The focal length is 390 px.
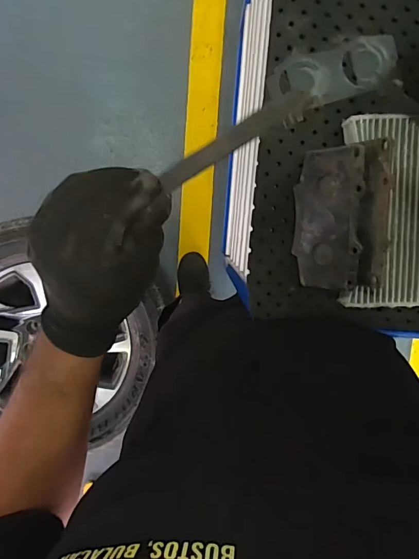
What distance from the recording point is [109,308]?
292 millimetres

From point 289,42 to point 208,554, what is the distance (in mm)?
430

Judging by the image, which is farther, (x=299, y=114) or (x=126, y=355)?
(x=126, y=355)

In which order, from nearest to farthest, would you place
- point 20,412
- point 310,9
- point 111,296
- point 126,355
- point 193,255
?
point 111,296, point 20,412, point 310,9, point 126,355, point 193,255

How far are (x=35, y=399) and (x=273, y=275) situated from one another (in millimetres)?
254

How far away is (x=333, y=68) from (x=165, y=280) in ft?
3.36

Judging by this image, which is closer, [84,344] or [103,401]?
[84,344]

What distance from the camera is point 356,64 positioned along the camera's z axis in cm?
39.5

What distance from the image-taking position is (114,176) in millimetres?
251

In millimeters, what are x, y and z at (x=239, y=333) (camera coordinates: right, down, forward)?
(39, 69, 506)

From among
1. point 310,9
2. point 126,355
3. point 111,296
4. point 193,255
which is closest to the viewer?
point 111,296

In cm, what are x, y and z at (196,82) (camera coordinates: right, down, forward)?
(-4.3, -66.6, 133.3)

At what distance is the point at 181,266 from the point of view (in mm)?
1386

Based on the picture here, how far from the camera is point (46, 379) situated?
0.31m

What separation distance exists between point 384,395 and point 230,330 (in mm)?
197

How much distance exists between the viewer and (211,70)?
52.08 inches

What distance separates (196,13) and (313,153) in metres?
1.23

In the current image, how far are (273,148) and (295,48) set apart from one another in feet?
0.33

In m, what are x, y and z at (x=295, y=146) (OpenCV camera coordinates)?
(0.089, -0.139, 0.412)

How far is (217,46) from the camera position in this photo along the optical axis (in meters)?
1.33

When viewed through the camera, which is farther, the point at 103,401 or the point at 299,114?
the point at 103,401

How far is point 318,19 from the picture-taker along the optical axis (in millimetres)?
393

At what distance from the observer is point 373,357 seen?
41.5 centimetres
